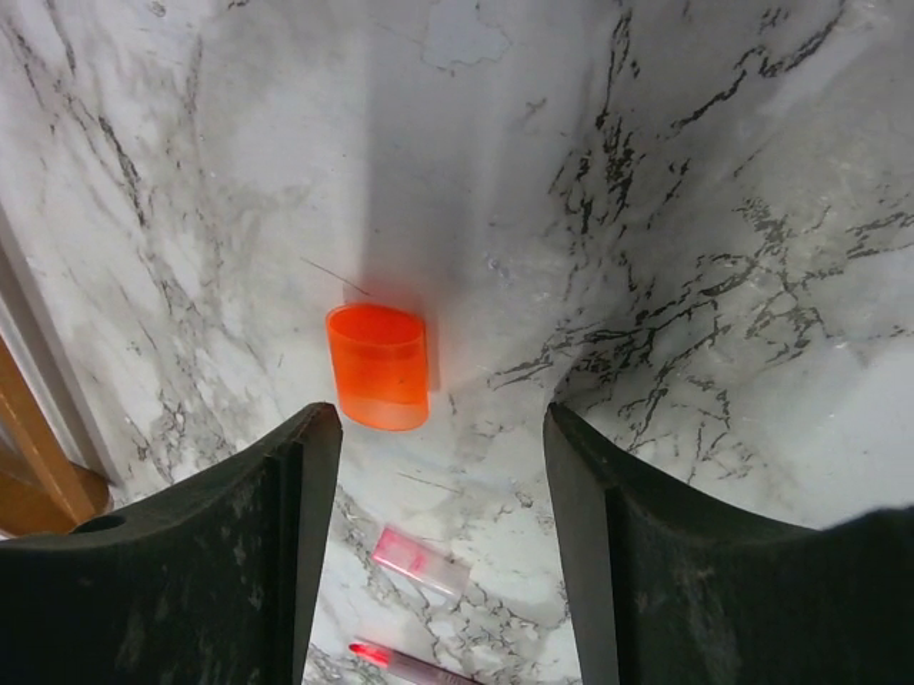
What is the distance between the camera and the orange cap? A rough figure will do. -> approx. 14cm
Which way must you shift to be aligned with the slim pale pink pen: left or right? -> left
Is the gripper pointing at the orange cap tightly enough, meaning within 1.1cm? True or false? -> false
